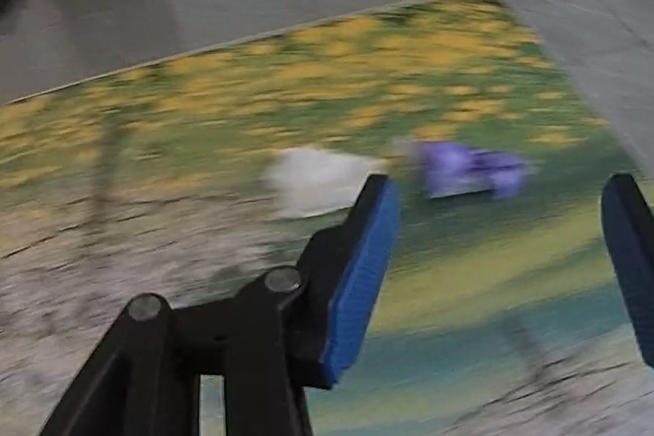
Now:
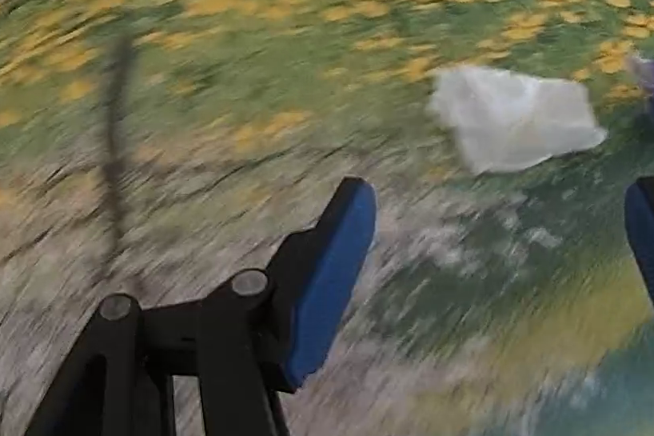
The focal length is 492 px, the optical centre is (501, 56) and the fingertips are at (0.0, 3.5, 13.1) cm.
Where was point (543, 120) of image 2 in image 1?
[341, 184]
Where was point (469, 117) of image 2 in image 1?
[288, 180]
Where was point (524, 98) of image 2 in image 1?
[329, 167]
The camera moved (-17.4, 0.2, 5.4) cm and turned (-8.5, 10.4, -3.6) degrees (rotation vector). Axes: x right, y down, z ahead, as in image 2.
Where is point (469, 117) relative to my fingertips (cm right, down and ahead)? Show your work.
Same point in image 1: (288, 180)
Lens distortion: too large to triangulate
Estimated depth: about 20.9 cm
Right of the camera = (x - centre x) * depth / focal length = (469 - 501) * 20.9 / 492 = -1.4 cm
Down from the camera = (y - centre y) * depth / focal length = (117 - 56) * 20.9 / 492 = 2.6 cm
From the fingertips = (right, down, depth) - fingertips = (-1.4, 2.6, 20.9) - (0.0, 3.5, 13.1) = (-1.4, -0.9, 7.8) cm
Would the fingertips close on that exact spot? no
